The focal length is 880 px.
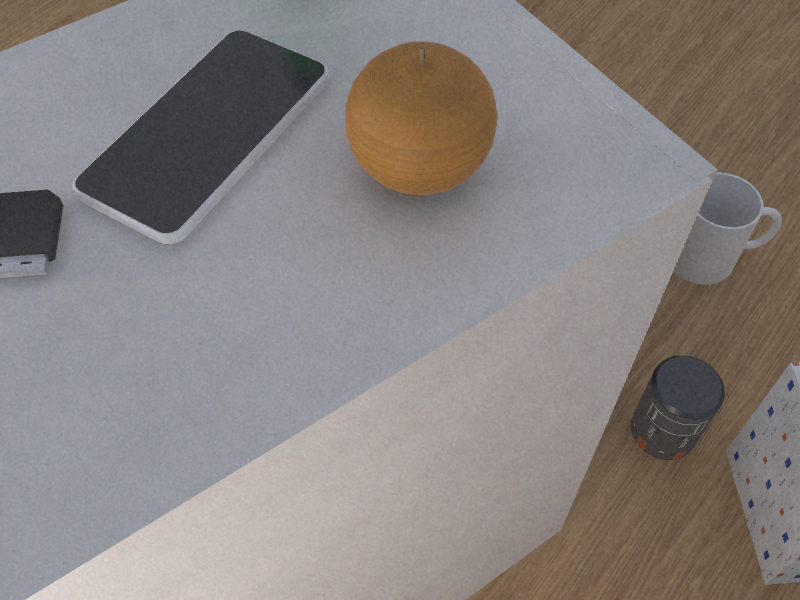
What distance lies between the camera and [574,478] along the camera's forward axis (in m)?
0.789

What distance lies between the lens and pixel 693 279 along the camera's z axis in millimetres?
1099

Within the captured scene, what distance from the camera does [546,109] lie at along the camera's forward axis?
498 mm

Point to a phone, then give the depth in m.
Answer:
(201,136), 0.477 m

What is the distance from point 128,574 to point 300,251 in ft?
0.559

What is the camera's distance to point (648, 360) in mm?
1043

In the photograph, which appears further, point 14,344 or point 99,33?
point 99,33

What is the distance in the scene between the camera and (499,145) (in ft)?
1.584

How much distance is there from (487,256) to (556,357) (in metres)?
0.111

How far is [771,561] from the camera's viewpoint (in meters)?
0.878

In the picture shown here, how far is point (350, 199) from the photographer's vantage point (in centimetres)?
46.2

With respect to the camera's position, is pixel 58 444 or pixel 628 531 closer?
pixel 58 444

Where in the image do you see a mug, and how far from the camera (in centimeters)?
(719, 243), 103.3 centimeters

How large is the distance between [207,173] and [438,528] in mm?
318

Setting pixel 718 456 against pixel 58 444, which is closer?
pixel 58 444

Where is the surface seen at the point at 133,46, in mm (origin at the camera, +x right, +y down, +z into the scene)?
(-160, -153, 529)

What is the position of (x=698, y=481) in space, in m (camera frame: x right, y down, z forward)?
(0.325, 0.198, 0.959)

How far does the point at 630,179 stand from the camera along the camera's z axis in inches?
18.44

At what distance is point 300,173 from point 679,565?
651 mm
